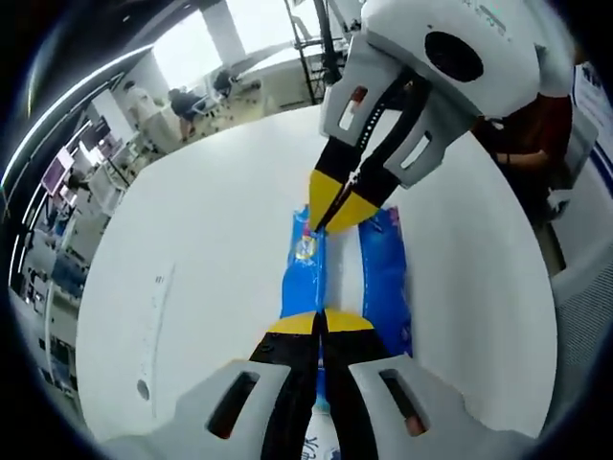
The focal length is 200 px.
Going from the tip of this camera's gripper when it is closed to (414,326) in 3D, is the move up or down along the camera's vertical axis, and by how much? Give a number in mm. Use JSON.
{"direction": "down", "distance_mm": 51}

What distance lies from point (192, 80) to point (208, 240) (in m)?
5.229

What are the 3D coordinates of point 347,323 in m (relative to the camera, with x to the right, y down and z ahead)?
(0.016, 0.050, 0.091)

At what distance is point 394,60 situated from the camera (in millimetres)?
73

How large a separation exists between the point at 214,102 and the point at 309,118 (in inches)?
143.26

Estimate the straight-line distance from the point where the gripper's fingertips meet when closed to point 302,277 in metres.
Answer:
0.018

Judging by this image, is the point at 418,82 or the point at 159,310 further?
the point at 159,310

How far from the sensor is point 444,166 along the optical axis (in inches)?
10.58

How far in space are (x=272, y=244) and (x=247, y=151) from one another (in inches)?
10.31

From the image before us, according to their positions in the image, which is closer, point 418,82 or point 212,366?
point 418,82

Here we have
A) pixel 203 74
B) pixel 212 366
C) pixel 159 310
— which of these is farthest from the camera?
pixel 203 74

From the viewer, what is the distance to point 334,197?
12.6 cm

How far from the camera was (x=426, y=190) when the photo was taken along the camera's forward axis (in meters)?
0.251

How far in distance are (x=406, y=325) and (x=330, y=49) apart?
811 millimetres

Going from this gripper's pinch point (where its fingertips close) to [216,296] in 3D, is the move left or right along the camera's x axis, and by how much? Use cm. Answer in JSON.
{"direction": "left", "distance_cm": 12.5}

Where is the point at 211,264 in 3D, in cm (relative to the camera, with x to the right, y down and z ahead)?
(-14.9, 6.0, 25.9)

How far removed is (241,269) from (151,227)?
0.307 meters

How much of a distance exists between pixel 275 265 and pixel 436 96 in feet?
0.750

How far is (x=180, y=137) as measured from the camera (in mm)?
2500

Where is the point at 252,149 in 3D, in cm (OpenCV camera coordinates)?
(-14.0, -16.2, 41.6)

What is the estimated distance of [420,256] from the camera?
20.3 cm

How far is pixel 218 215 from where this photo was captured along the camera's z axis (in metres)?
0.315

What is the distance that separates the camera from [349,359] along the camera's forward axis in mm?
63

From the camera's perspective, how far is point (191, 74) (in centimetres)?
310.0

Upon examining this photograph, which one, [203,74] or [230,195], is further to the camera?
[203,74]

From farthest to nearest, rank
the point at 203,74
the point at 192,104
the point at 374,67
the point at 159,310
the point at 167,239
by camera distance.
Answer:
the point at 203,74 > the point at 192,104 > the point at 167,239 > the point at 159,310 > the point at 374,67

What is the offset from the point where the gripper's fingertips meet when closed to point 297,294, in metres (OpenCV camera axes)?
(-0.010, -0.002, 0.006)
